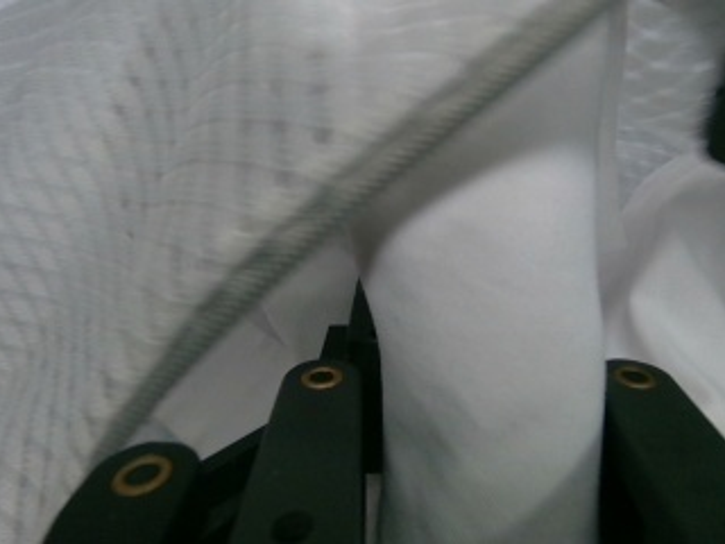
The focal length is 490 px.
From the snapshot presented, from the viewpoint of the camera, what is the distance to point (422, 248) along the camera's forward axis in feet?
0.23

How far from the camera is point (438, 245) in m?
0.07

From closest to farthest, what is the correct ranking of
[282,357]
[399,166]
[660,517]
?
[660,517], [399,166], [282,357]

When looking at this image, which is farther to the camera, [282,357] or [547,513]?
[282,357]

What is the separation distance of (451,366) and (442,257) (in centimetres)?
1.5

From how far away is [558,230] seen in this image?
2.56 inches

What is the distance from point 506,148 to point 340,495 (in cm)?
4.9

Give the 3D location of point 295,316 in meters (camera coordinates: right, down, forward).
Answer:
(-0.020, 0.014, 0.154)

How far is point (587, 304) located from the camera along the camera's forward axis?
0.221 feet

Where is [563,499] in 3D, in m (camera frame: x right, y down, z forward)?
(0.026, 0.030, 0.062)

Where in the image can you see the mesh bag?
(89, 227)

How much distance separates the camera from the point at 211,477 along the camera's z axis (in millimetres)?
67

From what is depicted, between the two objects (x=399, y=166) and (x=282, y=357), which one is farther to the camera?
(x=282, y=357)

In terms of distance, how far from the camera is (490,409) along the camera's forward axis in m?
0.06

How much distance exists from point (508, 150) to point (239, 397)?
120 millimetres

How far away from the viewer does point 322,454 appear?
6.0 centimetres

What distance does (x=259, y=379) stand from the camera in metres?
0.16

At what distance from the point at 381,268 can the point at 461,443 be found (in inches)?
1.06
